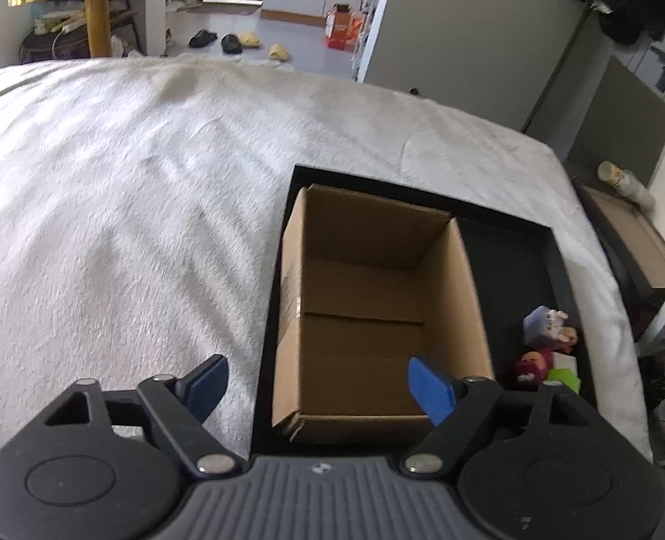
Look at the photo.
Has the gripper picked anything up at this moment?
No, its fingers are open and it isn't holding anything.
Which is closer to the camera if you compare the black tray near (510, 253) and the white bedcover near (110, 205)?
It looks like the white bedcover is nearer.
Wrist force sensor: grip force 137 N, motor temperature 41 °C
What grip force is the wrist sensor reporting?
The grip force is 137 N.
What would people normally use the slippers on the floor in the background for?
Wearing on their feet indoors
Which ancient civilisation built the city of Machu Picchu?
The Inca
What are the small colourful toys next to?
They are next to the open cardboard box, on its right.
